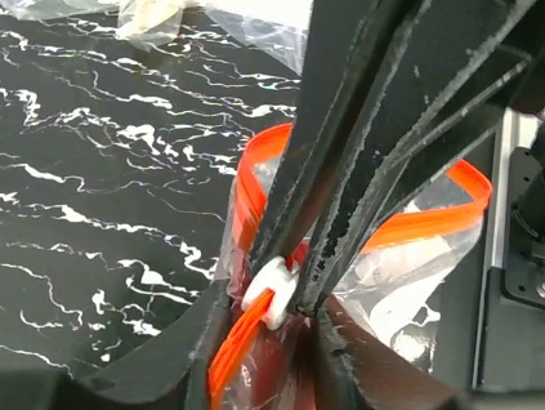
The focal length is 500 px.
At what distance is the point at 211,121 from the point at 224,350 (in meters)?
0.499

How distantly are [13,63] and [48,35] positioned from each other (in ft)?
0.218

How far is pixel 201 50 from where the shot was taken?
65.9 centimetres

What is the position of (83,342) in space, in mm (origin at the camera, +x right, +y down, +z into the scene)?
(-156, 113, 409)

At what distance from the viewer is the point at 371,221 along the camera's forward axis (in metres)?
0.115

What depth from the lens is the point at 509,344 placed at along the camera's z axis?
1.380 ft

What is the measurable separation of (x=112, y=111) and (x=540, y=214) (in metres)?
0.465

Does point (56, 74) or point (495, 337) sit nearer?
point (495, 337)

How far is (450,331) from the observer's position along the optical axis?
432 millimetres

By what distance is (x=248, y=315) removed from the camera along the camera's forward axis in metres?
0.110

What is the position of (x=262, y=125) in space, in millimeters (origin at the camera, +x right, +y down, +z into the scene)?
(-12, -89, 577)

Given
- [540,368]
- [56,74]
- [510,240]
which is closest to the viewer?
[540,368]

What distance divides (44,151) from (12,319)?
7.71 inches

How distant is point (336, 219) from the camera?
10.7 centimetres

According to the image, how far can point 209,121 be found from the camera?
1.900 feet

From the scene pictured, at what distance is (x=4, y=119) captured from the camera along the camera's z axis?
567 millimetres

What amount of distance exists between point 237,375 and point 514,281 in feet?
1.363

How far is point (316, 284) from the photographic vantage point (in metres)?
0.114

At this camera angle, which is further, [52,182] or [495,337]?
[52,182]

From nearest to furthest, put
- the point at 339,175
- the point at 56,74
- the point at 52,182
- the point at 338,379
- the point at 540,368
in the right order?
the point at 338,379 < the point at 339,175 < the point at 540,368 < the point at 52,182 < the point at 56,74

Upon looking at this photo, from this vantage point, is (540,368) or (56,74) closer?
(540,368)

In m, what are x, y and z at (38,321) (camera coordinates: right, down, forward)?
(-0.198, 0.098, 0.419)

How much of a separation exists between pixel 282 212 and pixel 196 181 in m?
0.418
